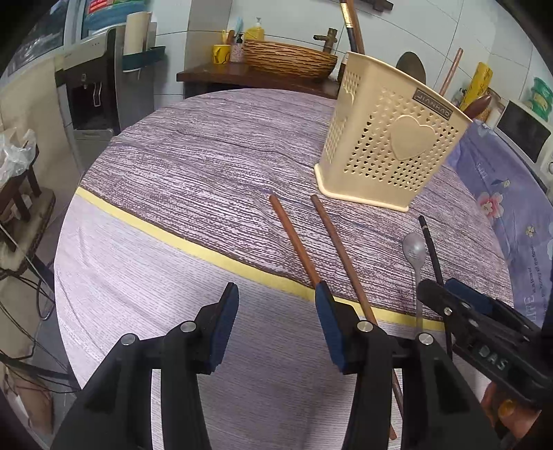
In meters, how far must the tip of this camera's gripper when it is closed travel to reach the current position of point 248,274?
0.033

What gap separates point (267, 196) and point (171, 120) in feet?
0.766

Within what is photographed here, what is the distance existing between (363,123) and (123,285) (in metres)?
0.237

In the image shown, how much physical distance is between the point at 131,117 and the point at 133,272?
0.841 m

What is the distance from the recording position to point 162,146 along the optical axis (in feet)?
0.772

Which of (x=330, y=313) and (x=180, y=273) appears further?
(x=180, y=273)

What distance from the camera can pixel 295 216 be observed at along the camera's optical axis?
0.662 ft

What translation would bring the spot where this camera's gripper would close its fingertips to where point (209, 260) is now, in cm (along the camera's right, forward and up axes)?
(-5.1, 2.6, 1.3)

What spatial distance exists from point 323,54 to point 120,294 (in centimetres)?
83.5

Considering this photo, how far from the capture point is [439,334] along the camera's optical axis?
14.4 cm

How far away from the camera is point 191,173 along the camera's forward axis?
0.206m

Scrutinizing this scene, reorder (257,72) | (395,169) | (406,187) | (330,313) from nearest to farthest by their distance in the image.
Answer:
1. (330,313)
2. (395,169)
3. (406,187)
4. (257,72)

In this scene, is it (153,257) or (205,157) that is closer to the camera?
(153,257)

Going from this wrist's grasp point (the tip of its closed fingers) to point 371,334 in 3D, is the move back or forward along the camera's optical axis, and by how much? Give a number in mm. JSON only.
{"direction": "back", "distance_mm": 62}

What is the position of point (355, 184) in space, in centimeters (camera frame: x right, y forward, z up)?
(8.6, 21.7, 5.2)

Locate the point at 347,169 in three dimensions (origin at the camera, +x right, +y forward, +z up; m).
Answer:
(0.072, 0.201, 0.063)

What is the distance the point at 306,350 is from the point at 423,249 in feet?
0.528

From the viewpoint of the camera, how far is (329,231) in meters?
0.195

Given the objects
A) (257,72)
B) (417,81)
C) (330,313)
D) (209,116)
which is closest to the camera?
(330,313)

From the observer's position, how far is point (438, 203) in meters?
0.286

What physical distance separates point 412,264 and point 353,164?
0.119m

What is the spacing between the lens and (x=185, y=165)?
0.211 meters

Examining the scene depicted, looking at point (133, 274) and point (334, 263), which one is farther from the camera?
point (334, 263)

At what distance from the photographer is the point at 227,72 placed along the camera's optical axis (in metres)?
0.600

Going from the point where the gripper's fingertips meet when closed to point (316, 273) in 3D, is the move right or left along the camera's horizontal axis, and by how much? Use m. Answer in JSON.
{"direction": "right", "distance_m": 0.031}

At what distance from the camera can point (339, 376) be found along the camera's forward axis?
118mm

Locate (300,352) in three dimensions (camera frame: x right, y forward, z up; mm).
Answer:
(16, 126, -81)
